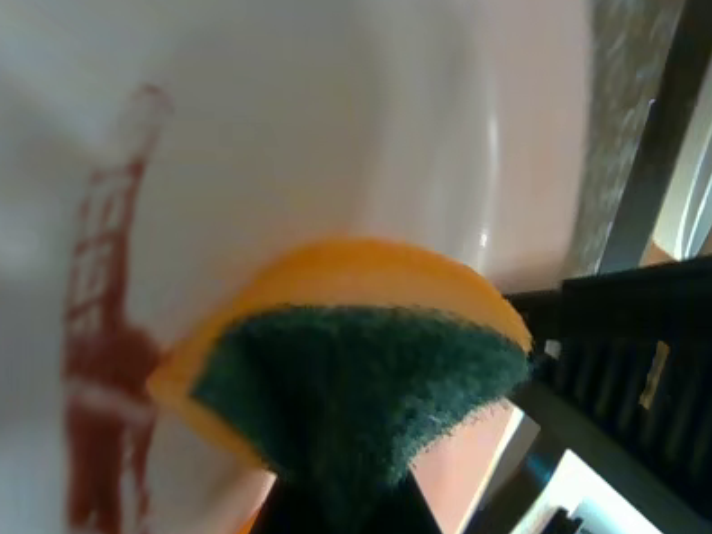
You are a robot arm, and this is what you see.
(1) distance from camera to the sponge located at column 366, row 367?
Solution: 7.7 cm
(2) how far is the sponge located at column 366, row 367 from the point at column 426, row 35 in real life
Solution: 6.3 cm
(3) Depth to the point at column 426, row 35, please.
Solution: 10.5 cm
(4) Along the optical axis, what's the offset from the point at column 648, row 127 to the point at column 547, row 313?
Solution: -12.4 cm
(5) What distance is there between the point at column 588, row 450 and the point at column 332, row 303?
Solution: 8.2 cm
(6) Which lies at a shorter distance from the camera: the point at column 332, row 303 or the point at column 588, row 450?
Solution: the point at column 332, row 303
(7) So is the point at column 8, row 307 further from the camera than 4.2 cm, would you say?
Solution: yes
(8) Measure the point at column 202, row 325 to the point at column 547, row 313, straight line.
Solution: 7.8 cm
